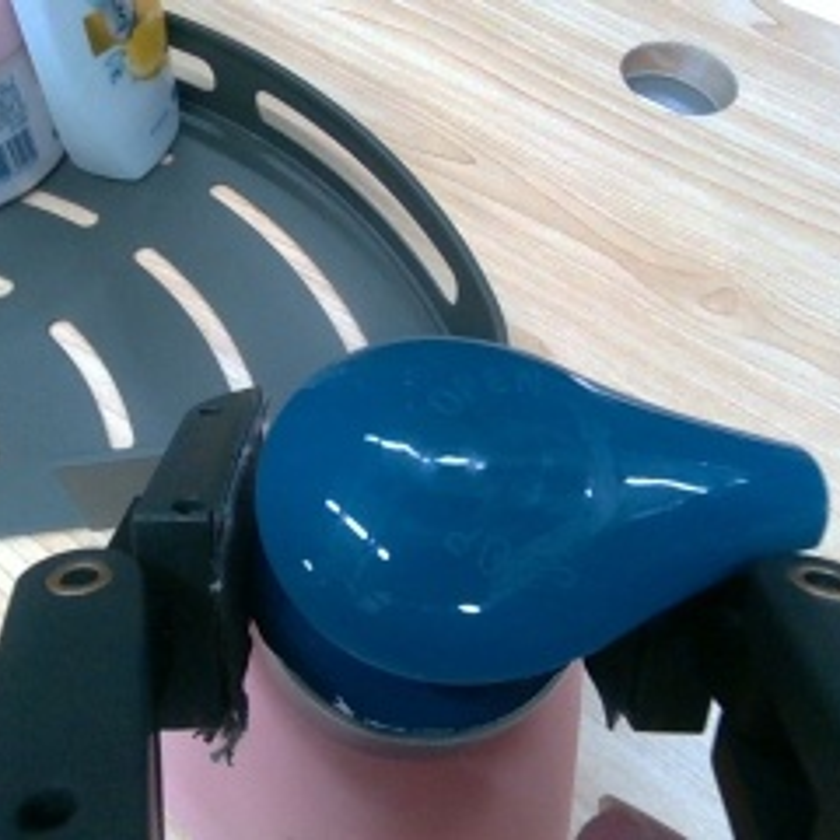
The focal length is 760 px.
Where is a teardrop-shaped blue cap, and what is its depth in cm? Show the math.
Location: (498, 509)
Endpoints: (264, 448), (691, 594)
Apparent size = √((691 - 264)² + (594 - 448)²) = 451 px
Actual size ≈ 4.4 cm
Depth = focal length × actual size / apparent size = 760 × 4.4 / 451 = 7.4 cm
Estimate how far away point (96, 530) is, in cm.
21.4
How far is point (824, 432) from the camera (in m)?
0.241
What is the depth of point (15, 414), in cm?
23.4
